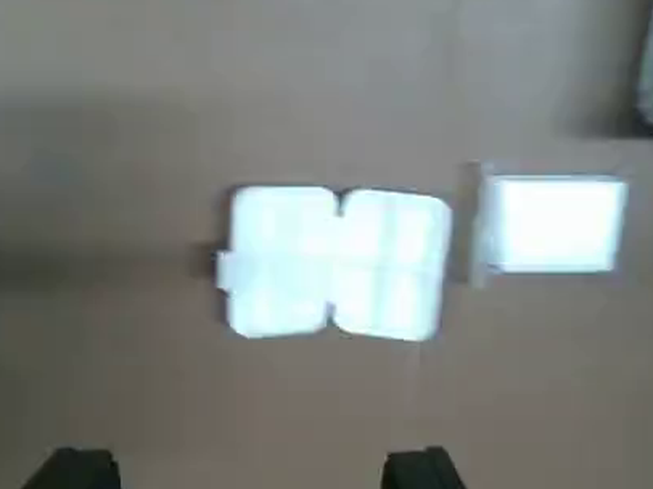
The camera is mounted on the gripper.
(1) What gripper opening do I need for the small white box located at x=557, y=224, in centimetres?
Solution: Probably around 7.1 centimetres.
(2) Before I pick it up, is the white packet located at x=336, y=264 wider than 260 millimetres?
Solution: no
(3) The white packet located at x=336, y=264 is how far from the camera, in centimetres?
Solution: It's roughly 45.9 centimetres from the lens.
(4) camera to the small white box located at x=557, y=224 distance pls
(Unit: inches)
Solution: I'd estimate 17.8 inches.
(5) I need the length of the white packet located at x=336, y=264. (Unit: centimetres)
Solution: I'd say 17.0 centimetres.
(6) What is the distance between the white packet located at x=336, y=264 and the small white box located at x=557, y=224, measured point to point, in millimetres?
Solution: 163 millimetres
